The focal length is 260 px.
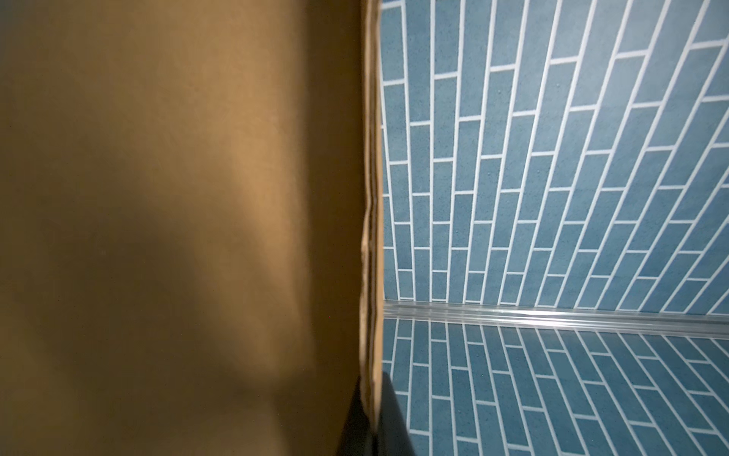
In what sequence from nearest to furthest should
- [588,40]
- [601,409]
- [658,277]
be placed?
[588,40] < [601,409] < [658,277]

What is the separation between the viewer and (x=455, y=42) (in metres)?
0.38

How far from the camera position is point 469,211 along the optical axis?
20.57 inches

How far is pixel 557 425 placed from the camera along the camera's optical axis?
0.46 metres

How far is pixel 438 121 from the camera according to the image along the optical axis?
17.45 inches

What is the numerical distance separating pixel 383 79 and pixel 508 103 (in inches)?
8.03

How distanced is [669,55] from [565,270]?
14.28 inches

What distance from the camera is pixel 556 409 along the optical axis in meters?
0.48

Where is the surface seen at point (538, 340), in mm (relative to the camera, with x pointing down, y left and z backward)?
(219, -387, -592)

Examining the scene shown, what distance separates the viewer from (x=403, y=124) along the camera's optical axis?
1.497 feet

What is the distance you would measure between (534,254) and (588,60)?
325 millimetres

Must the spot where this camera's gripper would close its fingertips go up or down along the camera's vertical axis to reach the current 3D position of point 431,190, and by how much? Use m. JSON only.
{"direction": "up", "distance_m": 0.140}

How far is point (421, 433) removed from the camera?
0.47 meters

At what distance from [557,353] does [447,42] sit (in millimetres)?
615

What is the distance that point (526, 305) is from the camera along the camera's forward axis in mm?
627

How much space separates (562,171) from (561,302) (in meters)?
0.32

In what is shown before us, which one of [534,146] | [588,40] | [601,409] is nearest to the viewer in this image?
[588,40]

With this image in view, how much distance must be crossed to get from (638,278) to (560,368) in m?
0.24

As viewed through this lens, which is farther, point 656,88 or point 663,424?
point 663,424

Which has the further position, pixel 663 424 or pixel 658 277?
pixel 658 277

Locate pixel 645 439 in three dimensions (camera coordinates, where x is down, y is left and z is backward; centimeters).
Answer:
(31.4, -46.1, -42.7)

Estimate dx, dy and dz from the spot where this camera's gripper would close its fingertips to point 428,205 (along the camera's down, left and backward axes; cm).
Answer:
(-11.5, -11.9, -43.6)

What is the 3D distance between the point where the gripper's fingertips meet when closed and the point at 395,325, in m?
0.60

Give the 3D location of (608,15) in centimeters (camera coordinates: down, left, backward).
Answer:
(-27.6, -31.2, -34.0)

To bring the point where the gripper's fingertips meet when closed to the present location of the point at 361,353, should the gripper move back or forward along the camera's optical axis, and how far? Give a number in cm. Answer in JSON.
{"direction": "back", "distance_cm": 1.9}

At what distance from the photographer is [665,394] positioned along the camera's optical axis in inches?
18.74

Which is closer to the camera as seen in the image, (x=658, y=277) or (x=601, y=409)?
(x=601, y=409)
